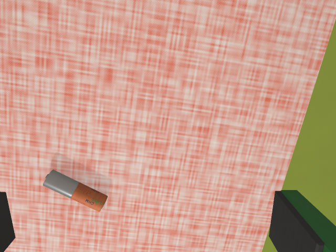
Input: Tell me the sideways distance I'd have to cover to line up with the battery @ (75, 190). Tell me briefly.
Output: 63 millimetres to the left.
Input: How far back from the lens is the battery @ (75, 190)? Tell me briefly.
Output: Maybe 195 millimetres.
